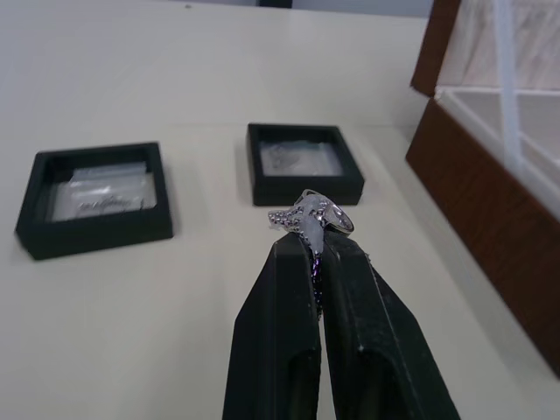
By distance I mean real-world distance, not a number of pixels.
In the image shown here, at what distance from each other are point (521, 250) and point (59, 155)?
0.838 ft

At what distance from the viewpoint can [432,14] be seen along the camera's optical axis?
0.736 feet

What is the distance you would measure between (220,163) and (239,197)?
1.53 inches

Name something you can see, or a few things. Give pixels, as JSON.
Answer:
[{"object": "chains", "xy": [312, 214]}]

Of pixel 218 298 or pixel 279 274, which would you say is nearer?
pixel 279 274

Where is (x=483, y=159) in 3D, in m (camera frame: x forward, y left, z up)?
(0.186, -0.109, 0.026)

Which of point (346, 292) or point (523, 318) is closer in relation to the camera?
point (346, 292)

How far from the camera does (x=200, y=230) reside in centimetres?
20.1

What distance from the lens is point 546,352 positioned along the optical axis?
0.154m

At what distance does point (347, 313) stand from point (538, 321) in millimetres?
141

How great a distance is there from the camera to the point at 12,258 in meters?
0.176

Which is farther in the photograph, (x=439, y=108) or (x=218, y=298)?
(x=439, y=108)

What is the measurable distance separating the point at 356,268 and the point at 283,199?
0.475 feet

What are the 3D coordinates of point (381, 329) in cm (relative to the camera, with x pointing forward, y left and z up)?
(6.1, -1.8, -2.1)

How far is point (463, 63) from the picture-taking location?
0.835 feet

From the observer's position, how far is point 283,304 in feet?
0.213

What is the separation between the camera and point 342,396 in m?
0.066

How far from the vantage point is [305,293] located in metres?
0.067
